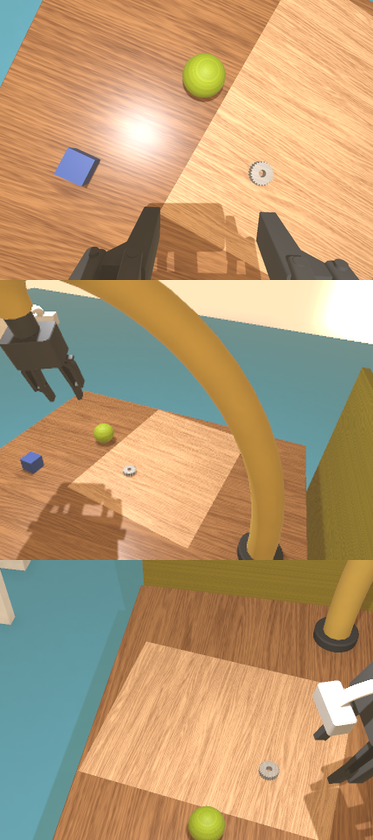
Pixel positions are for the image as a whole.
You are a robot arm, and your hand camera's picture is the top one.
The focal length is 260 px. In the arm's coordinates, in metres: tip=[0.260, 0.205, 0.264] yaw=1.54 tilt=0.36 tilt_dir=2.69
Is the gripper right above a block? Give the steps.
Block: pixel (77, 166)
Going straight down, the gripper lands at: (173, 181)
Error right in the picture ≈ -0.119 m
Error up in the picture ≈ 0.016 m
Picture right, in the arm's axes = (cos(yaw), sin(yaw)) = (cos(1.54), sin(1.54)) = (0.031, 1.000)
Picture up, in the arm's axes = (-sin(yaw), cos(yaw)) = (-1.000, 0.031)
Move = error right × picture right + error up × picture up = -0.119 × (0.031, 1.000) + 0.016 × (-1.000, 0.031) = (-0.020, -0.119) m
Goal = tip + move = (0.260, 0.205) + (-0.020, -0.119) = (0.240, 0.086) m
Distance to move = √((-0.020)² + (-0.119)²) = 0.121 m
Lined up (within 0.02 m)? 0.121 ≥ 0.02, so no
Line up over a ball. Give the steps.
Ball: pixel (204, 75)
Going straight down, the gripper lands at: (173, 181)
Error right in the picture ≈ 0.027 m
Error up in the picture ≈ 0.133 m
Picture right, in the arm's axes = (cos(yaw), sin(yaw)) = (cos(1.54), sin(1.54)) = (0.031, 1.000)
Picture up, in the arm's axes = (-sin(yaw), cos(yaw)) = (-1.000, 0.031)
Move = error right × picture right + error up × picture up = 0.027 × (0.031, 1.000) + 0.133 × (-1.000, 0.031) = (-0.132, 0.031) m
Goal = tip + move = (0.260, 0.205) + (-0.132, 0.031) = (0.128, 0.236) m
Distance to move = √((-0.132)² + 0.031²) = 0.136 m
Lined up already (within 0.02 m)? 0.136 ≥ 0.02, so no
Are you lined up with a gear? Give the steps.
Gear: pixel (266, 173)
Going straight down, the gripper lands at: (173, 181)
Error right in the picture ≈ 0.129 m
Error up in the picture ≈ 0.015 m
Picture right, in the arm's axes = (cos(yaw), sin(yaw)) = (cos(1.54), sin(1.54)) = (0.031, 1.000)
Picture up, in the arm's axes = (-sin(yaw), cos(yaw)) = (-1.000, 0.031)
Move = error right × picture right + error up × picture up = 0.129 × (0.031, 1.000) + 0.015 × (-1.000, 0.031) = (-0.011, 0.129) m
Goal = tip + move = (0.260, 0.205) + (-0.011, 0.129) = (0.249, 0.334) m
Distance to move = √((-0.011)² + 0.129²) = 0.129 m
Lined up (within 0.02 m)? 0.129 ≥ 0.02, so no
